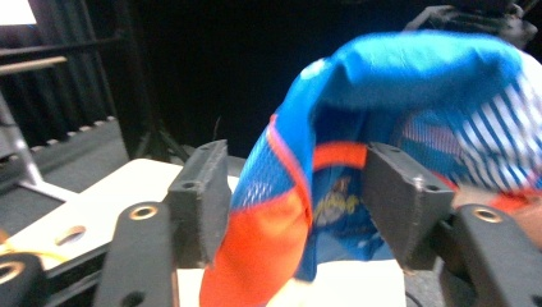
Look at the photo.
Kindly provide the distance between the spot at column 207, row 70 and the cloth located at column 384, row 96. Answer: Approximately 1.539 metres.
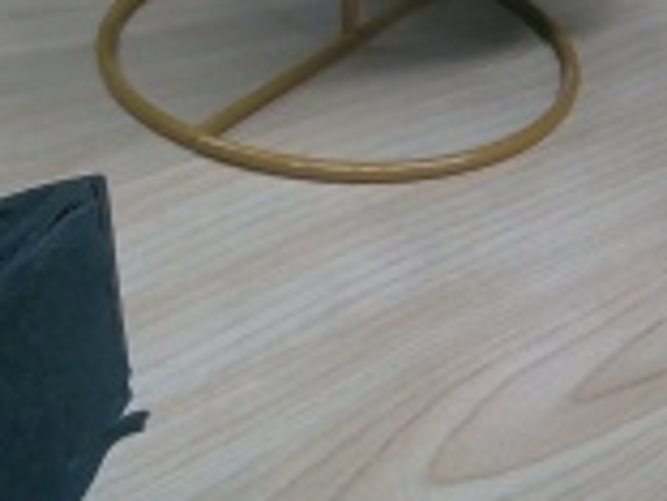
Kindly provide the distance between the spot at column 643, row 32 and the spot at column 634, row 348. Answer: Approximately 0.178 metres.
